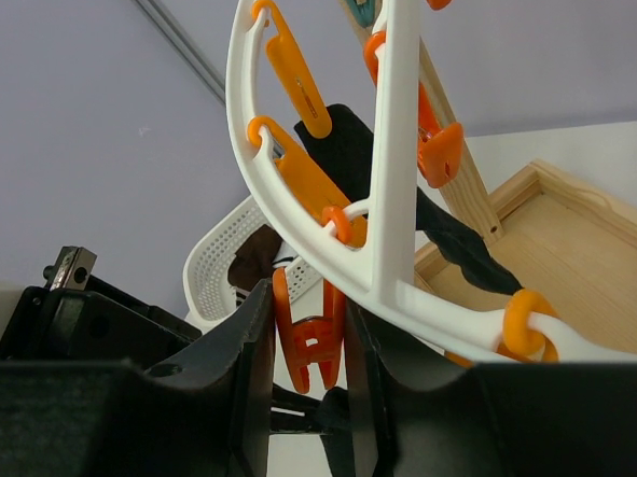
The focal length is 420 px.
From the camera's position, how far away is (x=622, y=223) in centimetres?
46.3

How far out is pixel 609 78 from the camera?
0.545 meters

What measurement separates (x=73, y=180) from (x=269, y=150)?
2.277ft

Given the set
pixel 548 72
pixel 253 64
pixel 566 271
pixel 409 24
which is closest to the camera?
pixel 409 24

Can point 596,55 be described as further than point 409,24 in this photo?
Yes

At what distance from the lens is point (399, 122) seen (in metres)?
0.119

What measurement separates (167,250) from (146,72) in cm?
34.8

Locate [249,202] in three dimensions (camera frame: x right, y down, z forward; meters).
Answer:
(-0.134, -0.069, 0.816)

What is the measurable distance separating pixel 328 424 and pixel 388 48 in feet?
0.496

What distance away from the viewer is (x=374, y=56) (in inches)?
5.24

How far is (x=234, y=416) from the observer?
68mm

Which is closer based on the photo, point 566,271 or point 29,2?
point 566,271

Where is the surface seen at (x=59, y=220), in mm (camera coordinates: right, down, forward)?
(-438, -31, 705)

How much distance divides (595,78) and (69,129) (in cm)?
80.4

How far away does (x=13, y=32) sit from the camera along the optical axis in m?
0.637

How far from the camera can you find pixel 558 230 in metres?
0.532

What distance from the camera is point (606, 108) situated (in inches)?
22.96

